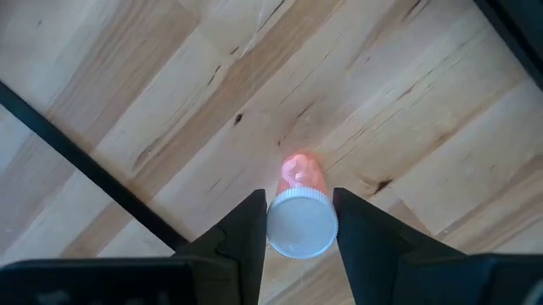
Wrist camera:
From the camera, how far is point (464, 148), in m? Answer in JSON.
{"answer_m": 0.149}

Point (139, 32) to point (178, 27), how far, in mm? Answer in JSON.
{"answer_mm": 22}

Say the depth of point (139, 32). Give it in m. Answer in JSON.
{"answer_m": 0.144}

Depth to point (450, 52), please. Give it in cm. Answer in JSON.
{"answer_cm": 13.7}

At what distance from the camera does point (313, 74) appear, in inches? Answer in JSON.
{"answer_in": 5.7}

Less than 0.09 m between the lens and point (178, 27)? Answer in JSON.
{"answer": false}

